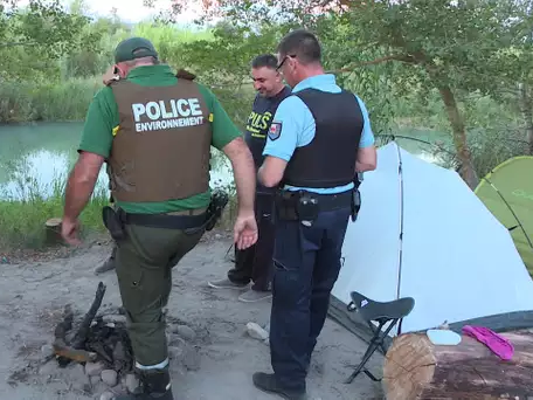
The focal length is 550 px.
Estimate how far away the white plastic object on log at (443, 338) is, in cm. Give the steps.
Opposite edges: (427, 337), (461, 337)
True size ≈ 17.8 cm
Size in the image = 461 − 427 = 34 px
Distance = focal length × true size / size in the image = 550 × 17.8 / 34 = 287.9 cm
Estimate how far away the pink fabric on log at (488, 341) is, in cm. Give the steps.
Opposite edges: (464, 325), (511, 358)
True size ≈ 30.6 cm
Size in the image = √((511 − 464)² + (358 − 325)²) = 57 px
Distance = focal length × true size / size in the image = 550 × 30.6 / 57 = 295.3 cm
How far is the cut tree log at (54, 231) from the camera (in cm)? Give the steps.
Opposite edges: (53, 217), (53, 245)
True size ≈ 32.7 cm
Size in the image = 245 − 217 = 28 px
Distance = focal length × true size / size in the image = 550 × 32.7 / 28 = 642.3 cm
